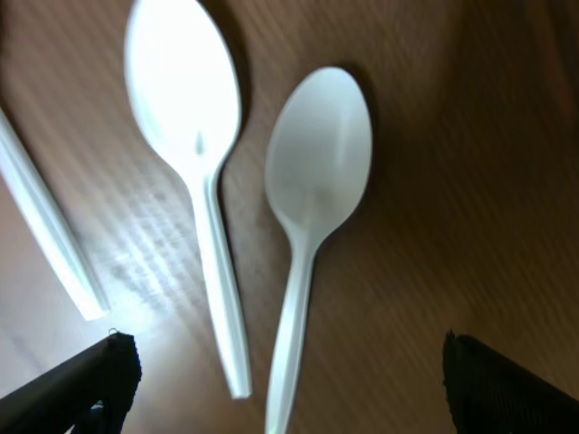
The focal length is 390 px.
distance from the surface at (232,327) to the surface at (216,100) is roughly 9.4 centimetres
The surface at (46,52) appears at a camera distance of 14.4 centimetres.
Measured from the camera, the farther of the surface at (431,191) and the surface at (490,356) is the surface at (431,191).
